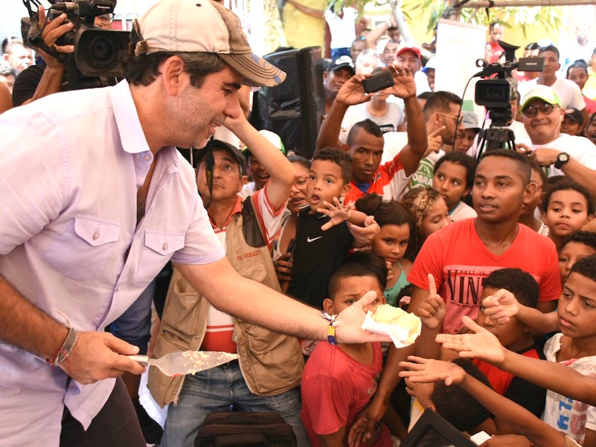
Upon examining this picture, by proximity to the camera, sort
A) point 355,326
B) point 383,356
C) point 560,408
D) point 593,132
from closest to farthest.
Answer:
point 355,326 < point 560,408 < point 383,356 < point 593,132

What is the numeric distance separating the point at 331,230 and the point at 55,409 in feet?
5.77

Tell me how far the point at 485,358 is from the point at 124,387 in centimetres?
118

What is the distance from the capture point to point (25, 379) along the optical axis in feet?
5.41

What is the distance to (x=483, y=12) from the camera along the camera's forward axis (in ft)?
35.5

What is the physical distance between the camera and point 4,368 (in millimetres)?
1618

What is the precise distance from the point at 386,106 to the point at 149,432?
10.3 feet

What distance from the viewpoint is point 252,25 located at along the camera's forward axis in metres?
6.85

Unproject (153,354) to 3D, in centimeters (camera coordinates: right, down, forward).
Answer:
(-71, 64, 310)

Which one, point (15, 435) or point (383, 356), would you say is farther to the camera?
point (383, 356)

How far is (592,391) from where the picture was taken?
213 cm

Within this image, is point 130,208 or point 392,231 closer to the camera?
point 130,208

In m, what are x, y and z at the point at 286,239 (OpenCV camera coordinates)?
(-0.06, 0.09, 3.32)

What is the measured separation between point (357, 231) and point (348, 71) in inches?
108

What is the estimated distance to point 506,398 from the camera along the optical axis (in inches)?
92.1

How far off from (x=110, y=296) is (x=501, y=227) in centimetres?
190

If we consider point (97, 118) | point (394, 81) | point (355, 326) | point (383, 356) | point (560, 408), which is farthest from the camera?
point (394, 81)

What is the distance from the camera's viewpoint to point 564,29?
11913mm

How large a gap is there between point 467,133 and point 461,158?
44.2 inches

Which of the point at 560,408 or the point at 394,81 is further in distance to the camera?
the point at 394,81

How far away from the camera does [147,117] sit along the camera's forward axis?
1.65 metres

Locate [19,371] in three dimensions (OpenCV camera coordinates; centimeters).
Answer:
(-72, 38, 163)

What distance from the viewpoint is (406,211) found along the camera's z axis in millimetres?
3514
